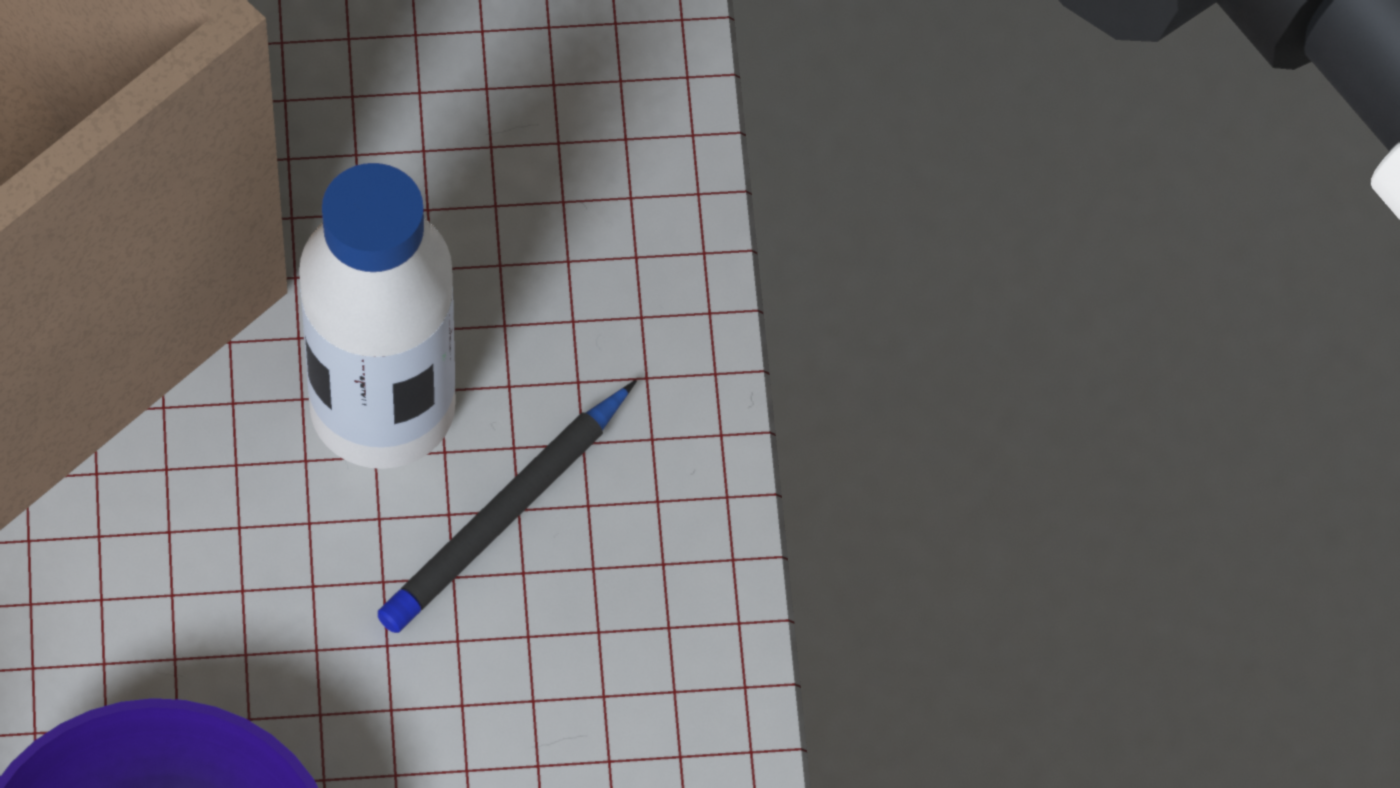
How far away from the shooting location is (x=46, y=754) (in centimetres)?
170.2

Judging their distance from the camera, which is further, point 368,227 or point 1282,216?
point 1282,216

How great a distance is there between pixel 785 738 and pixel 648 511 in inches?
3.46

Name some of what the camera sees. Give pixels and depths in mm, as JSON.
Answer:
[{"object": "pen", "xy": [499, 513], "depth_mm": 1773}]

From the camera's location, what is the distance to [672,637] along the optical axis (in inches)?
69.49

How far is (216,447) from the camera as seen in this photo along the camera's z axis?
1791 millimetres

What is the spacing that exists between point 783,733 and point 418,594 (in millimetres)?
121

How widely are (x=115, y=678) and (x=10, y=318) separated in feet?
0.448

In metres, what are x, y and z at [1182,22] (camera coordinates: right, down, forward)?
(0.122, -0.094, 1.441)

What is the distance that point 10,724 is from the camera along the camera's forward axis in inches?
68.73

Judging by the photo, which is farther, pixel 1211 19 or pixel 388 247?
pixel 1211 19

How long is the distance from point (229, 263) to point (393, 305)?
0.277 ft

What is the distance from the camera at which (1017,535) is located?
271.0 cm

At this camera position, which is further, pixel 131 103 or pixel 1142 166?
pixel 1142 166

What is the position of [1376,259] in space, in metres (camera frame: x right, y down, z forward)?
(0.330, -0.066, 2.784)

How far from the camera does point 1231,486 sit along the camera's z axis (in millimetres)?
2725

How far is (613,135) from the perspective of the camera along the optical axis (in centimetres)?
184.6

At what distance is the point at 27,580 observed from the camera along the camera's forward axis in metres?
1.768
